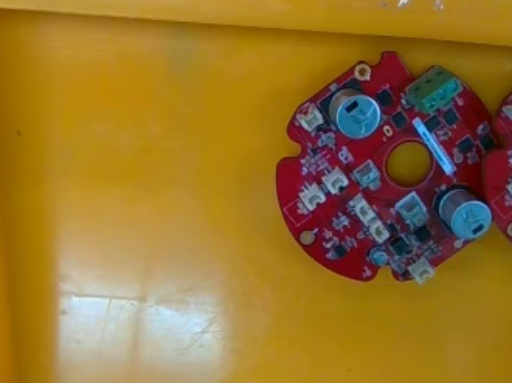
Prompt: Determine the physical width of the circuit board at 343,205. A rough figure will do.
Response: 80 millimetres.

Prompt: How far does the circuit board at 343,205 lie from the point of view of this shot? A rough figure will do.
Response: 243 millimetres.

